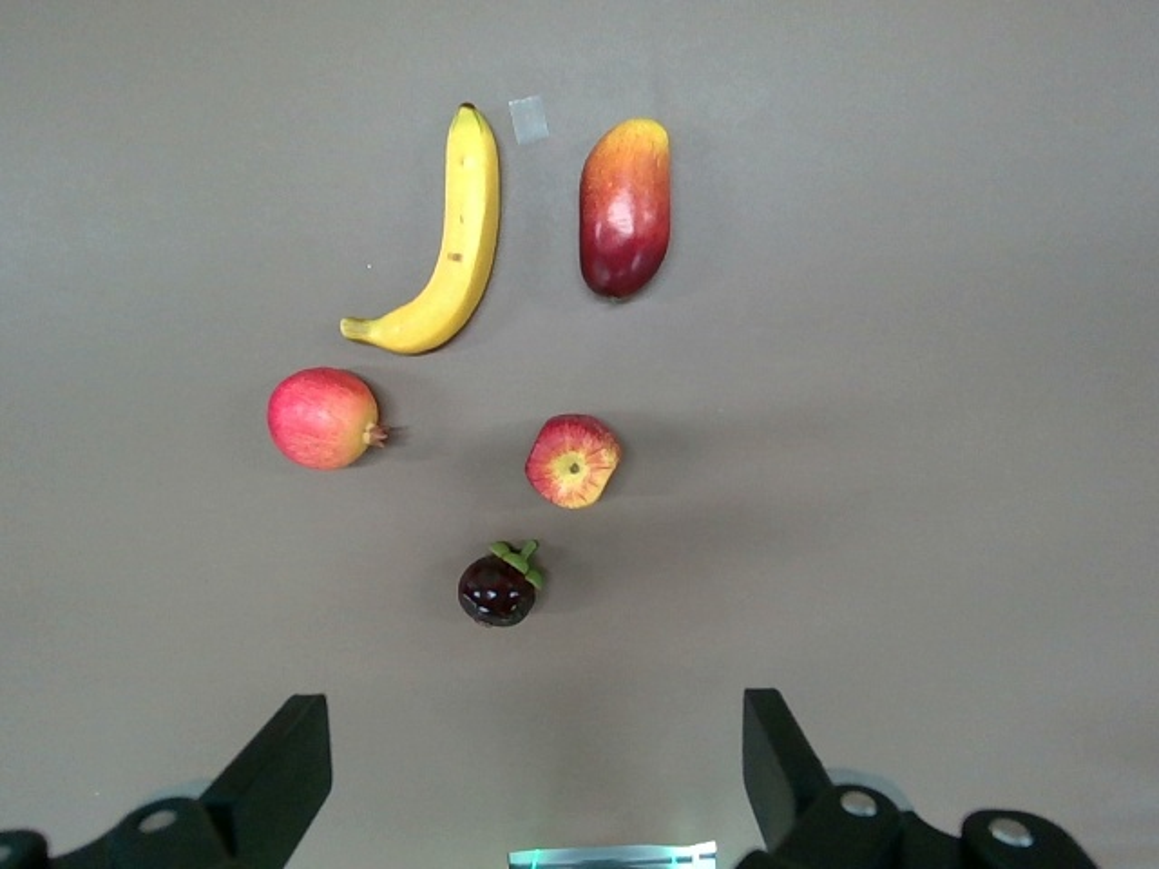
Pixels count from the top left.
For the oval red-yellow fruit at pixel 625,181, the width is 2.4 inches.
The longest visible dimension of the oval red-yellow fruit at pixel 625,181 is 4.6 inches.
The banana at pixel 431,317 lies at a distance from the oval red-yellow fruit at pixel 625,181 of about 6.6 inches.
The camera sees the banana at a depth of 20.1 inches.
